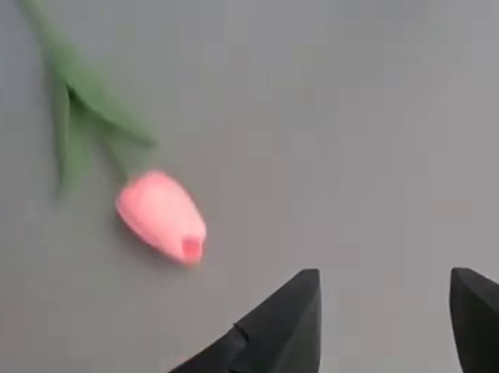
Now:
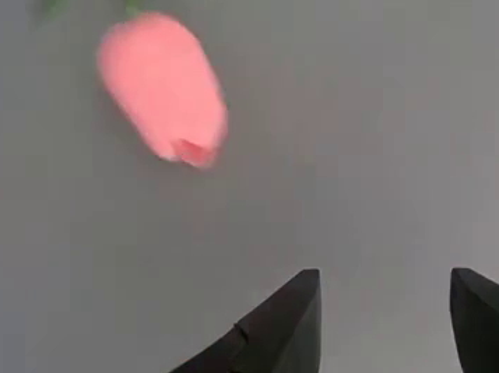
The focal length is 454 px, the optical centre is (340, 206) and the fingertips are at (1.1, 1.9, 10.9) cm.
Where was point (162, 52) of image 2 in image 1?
[164, 187]
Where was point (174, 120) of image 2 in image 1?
[180, 224]
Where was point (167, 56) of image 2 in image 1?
[167, 189]
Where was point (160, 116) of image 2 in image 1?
[170, 224]
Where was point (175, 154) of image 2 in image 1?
[182, 248]
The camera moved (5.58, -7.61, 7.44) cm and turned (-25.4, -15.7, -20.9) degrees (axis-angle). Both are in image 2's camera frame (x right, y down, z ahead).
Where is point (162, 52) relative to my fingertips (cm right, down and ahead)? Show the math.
In image 1: (164, 187)
Lens distortion: small
Corrected for the turn = (164, 187) rotated by (25.4, 15.7, 20.9) degrees = (339, -69)
Disparity in x = 339 - 162 = 177 px
Pixels from centre = 339 - 340 = -1 px
Depth = (focal length * move right - pixels from centre * move ahead) / disparity = (454 * 5.58 - (-1) * 7.44) / 177 = (2533.32 - (-7.44)) / 177 = 2540.76 / 177 = 14.4 cm
Right of the camera = (x - centre x) * depth / focal length = (162 - 340) * 14.4 / 454 = -5.6 cm
Down from the camera = (y - centre y) * depth / focal length = (52 - 206) * 14.4 / 454 = -4.9 cm
Offset = (right, down, depth) - fingertips = (-5.6, -4.9, 14.4) - (1.1, 1.9, 10.9) = (-6.7, -6.8, 3.5) cm
Is that point where the fingertips would close? no
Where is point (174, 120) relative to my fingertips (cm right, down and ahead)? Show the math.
In image 1: (180, 224)
Lens distortion: small
Corrected for the turn = (180, 224) rotated by (25.4, 15.7, 20.9) degrees = (343, -20)
Disparity in x = 343 - 174 = 169 px
Pixels from centre = 343 - 340 = 3 px
Depth = (focal length * move right - pixels from centre * move ahead) / disparity = (454 * 5.58 - 3 * 7.44) / 169 = (2533.32 - 22.32) / 169 = 2511 / 169 = 14.9 cm
Right of the camera = (x - centre x) * depth / focal length = (174 - 340) * 14.9 / 454 = -5.4 cm
Down from the camera = (y - centre y) * depth / focal length = (120 - 206) * 14.9 / 454 = -2.8 cm
Offset = (right, down, depth) - fingertips = (-5.4, -2.8, 14.9) - (1.1, 1.9, 10.9) = (-6.5, -4.7, 4.0) cm
Is that point where the fingertips would close? no
